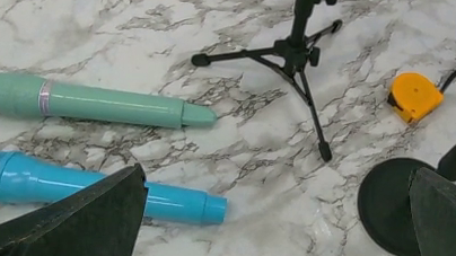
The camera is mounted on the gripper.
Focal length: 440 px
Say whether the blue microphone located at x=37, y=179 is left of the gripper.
yes

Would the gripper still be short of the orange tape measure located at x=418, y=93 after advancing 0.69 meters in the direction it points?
no

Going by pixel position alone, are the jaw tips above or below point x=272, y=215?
In the camera image, the jaw tips are above point x=272, y=215.

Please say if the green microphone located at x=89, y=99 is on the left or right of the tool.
I'm going with left.

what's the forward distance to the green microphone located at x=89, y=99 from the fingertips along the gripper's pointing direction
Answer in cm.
Estimated 22.6 centimeters.

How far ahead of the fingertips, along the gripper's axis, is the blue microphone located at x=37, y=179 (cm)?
The blue microphone located at x=37, y=179: 13.5 centimeters.

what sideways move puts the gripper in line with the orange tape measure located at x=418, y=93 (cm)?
Close to 15.3 centimeters right.

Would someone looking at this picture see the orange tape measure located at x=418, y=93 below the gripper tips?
No.

